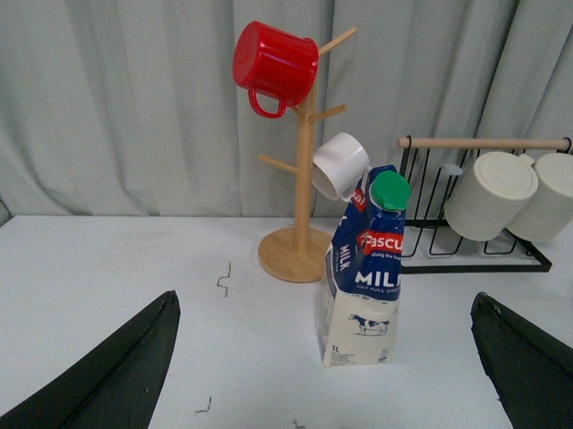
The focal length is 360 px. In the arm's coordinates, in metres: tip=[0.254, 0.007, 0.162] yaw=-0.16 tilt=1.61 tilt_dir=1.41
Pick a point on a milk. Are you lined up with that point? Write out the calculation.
Milk: at (363, 286)
Spot straight below the gripper: below the image
Gap right in the image ≈ 0.060 m
Gap up in the image ≈ 0.161 m
Image right, in the arm's axes = (cos(yaw), sin(yaw)) = (cos(-0.16), sin(-0.16)) = (0.987, -0.159)
Image up, in the arm's axes = (-sin(yaw), cos(yaw)) = (0.159, 0.987)
Move = gap right × image right + gap up × image up = 0.060 × (0.987, -0.159) + 0.161 × (0.159, 0.987) = (0.085, 0.149) m
Goal = tip + move = (0.254, 0.007) + (0.085, 0.149) = (0.339, 0.156) m
Length of the move = √(0.085² + 0.149²) = 0.172 m
Lined up (within 0.02 m)? 0.172 ≥ 0.02, so no
